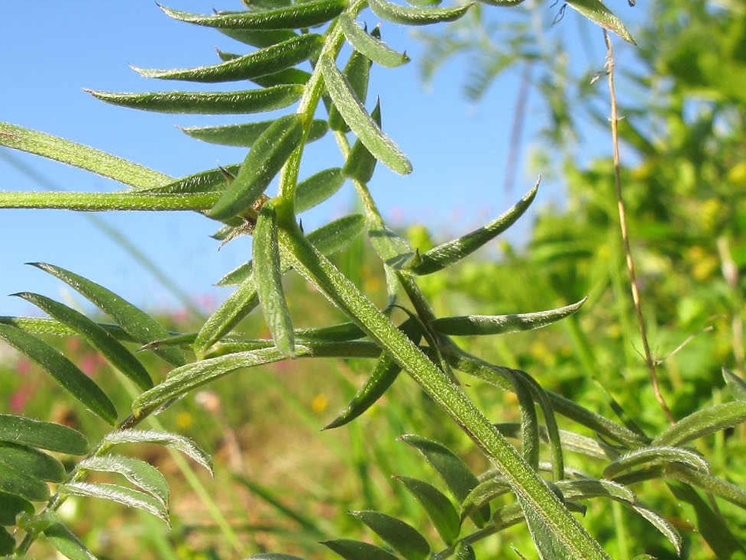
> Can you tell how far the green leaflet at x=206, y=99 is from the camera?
5.3 inches
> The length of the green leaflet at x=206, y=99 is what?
0.8 inches
